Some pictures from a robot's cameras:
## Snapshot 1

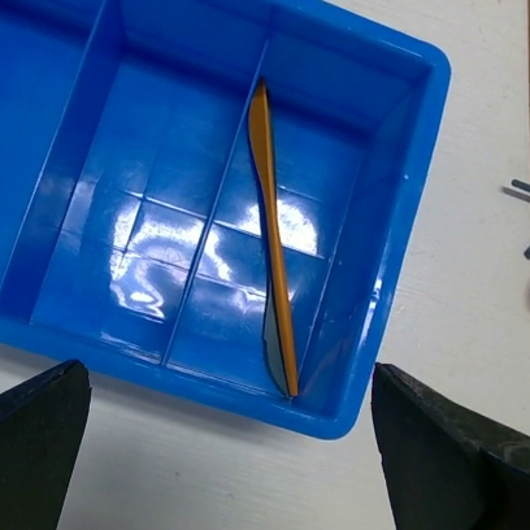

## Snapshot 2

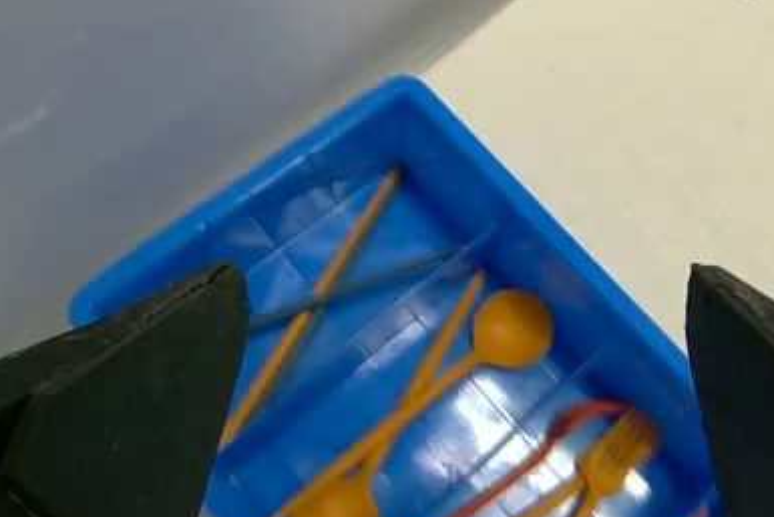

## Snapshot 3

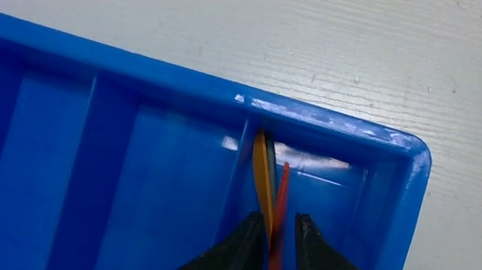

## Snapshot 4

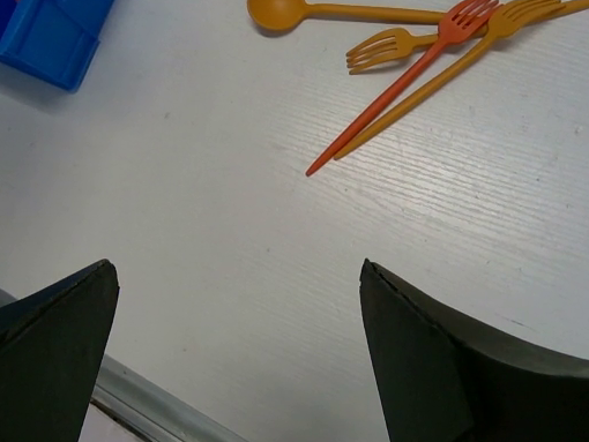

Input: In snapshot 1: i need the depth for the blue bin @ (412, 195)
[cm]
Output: 24.5
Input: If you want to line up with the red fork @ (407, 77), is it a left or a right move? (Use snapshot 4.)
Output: right
